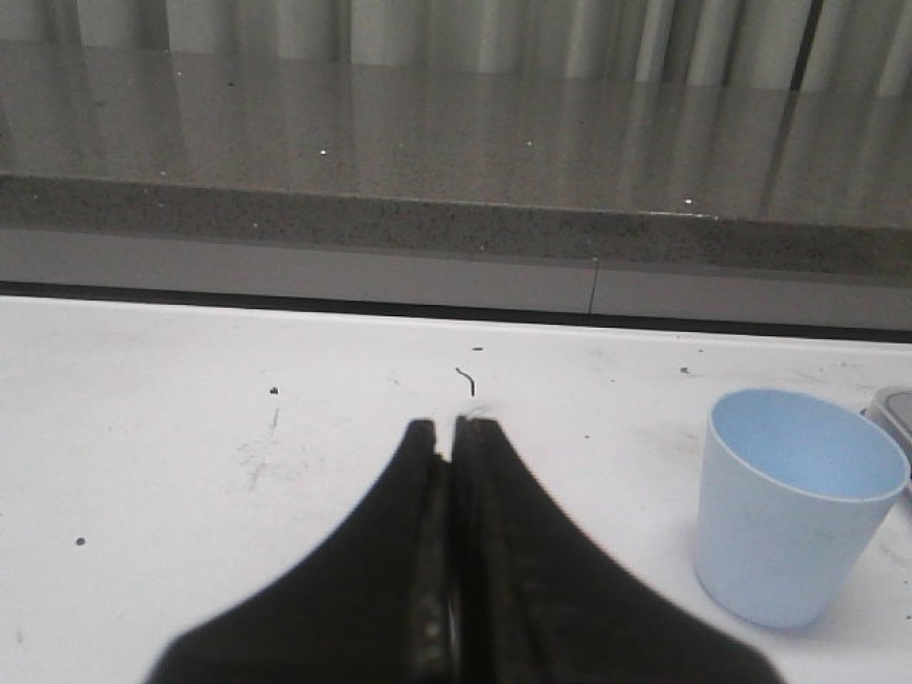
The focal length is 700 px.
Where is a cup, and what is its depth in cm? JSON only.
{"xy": [802, 476], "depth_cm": 32.0}
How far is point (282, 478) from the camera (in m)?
0.376
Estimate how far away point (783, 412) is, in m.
0.325
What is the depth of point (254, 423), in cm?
41.7
